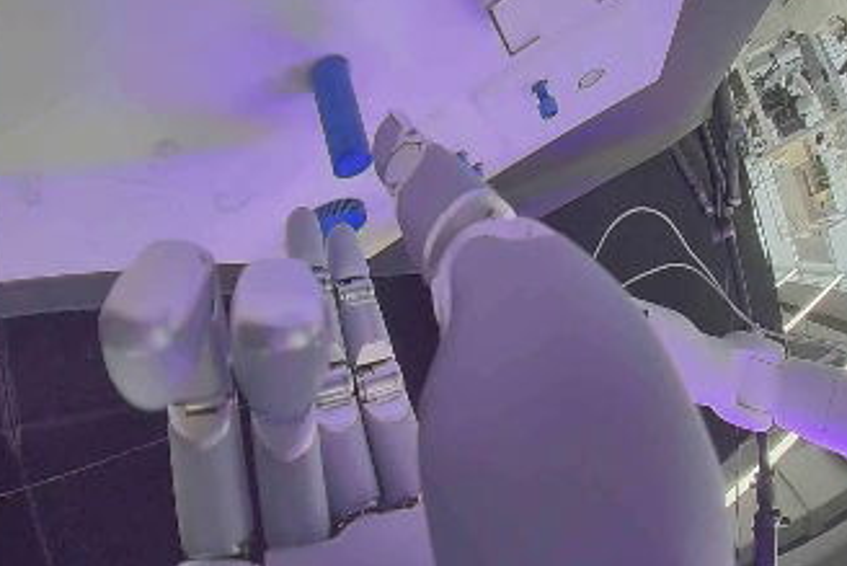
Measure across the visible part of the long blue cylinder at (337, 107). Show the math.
True span ~ 4.5 cm
Edge pixels: (325, 59), (355, 174)
Span in the image = sqrt((355 - 325)**2 + (174 - 59)**2) = 119 px
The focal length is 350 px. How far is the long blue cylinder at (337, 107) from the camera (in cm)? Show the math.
Distance = focal length * true span / span in the image = 350 * 4.5 / 119 = 13.2 cm
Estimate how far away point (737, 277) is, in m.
0.582
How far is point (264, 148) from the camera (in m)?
0.169
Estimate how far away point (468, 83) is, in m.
0.197
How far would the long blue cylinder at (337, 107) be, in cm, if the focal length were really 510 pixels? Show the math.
Distance = focal length * true span / span in the image = 510 * 4.5 / 119 = 19.3 cm
